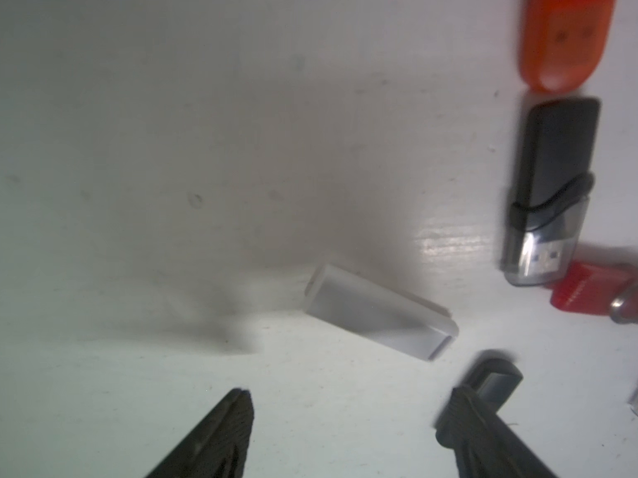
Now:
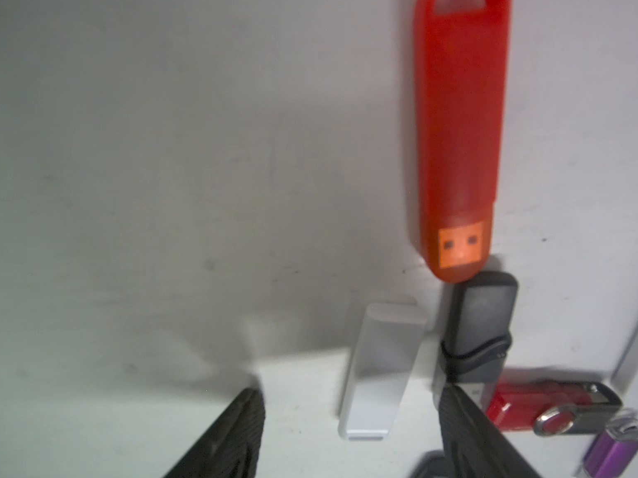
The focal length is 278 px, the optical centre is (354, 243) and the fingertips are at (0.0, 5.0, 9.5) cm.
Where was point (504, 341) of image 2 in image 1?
[586, 179]
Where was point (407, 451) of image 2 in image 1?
[464, 349]
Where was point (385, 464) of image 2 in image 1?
[438, 363]
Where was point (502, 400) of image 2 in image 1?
[580, 272]
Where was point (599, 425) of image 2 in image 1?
out of view
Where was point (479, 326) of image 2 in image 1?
[557, 164]
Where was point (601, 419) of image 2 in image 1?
out of view
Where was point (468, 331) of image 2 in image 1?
[544, 173]
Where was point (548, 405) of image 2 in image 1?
[629, 282]
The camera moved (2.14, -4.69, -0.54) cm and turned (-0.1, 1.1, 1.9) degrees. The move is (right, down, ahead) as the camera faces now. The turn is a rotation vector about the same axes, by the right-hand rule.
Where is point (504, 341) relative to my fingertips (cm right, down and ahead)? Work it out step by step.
Same point in image 1: (586, 179)
Lens distortion: small
Without the rotation = (586, 179) rotated by (0.1, -1.1, -1.9) degrees = (575, 172)
Parallax in y = 172 − 341 = -169 px
Pixels from centre = 172 − 243 = -71 px
Depth = (focal length × move down − pixels from centre × move ahead) ÷ parallax = (278 × (-4.69) − (-71) × (-0.54)) ÷ (-169) = (-1303.82 − 38.34) ÷ (-169) = -1342.16 ÷ (-169) = 7.9 cm
Right of the camera ≈ 4.3 cm
Down from the camera ≈ 2.6 cm
Offset = (right, down, depth) − fingertips = (4.3, 2.6, 7.9) − (0.0, 5.0, 9.5) = (4.3, -2.4, -1.6) cm
Between the fingers? no
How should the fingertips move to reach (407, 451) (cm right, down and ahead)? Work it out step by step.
Same point in image 1: (464, 349)
Lens distortion: small
Without the rotation = (464, 349) rotated by (0.1, -1.1, -1.9) degrees = (461, 344)
Parallax in y = 344 − 451 = -107 px
Pixels from centre = 344 − 243 = 101 px
Depth = (focal length × move down − pixels from centre × move ahead) ÷ parallax = (278 × (-4.69) − 101 × (-0.54)) ÷ (-107) = (-1303.82 − (-54.54)) ÷ (-107) = -1249.28 ÷ (-107) = 11.7 cm
Right of the camera ≈ 2.2 cm
Down from the camera ≈ 8.2 cm
Offset = (right, down, depth) − fingertips = (2.2, 8.2, 11.7) − (0.0, 5.0, 9.5) = (2.2, 3.2, 2.2) cm
Between the fingers? no
